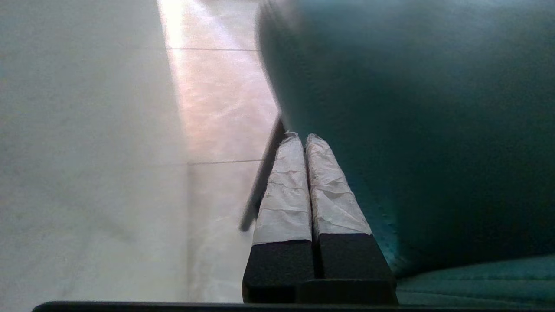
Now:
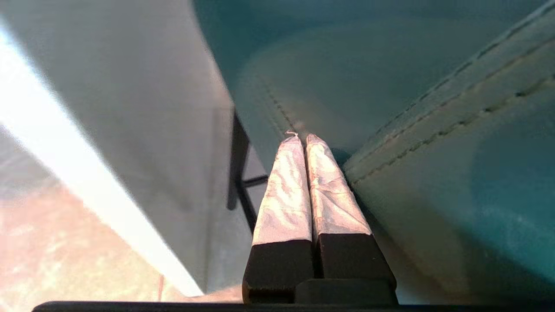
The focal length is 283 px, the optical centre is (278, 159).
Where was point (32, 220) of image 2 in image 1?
out of view
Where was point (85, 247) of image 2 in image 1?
out of view
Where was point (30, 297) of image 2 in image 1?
out of view
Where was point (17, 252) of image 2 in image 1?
out of view
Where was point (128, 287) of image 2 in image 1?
out of view
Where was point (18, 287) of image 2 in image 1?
out of view
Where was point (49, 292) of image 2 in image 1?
out of view
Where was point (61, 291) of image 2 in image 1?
out of view
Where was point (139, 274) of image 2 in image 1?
out of view
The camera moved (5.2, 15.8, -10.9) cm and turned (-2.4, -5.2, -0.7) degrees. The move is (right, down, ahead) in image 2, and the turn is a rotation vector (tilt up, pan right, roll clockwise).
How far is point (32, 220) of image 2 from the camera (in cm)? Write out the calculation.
Match in image 1: out of view, so can't triangulate
Depth by eye ≈ 68.4 cm
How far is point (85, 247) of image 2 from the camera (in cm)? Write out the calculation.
Match in image 1: out of view, so can't triangulate
Depth by eye ≈ 66.3 cm
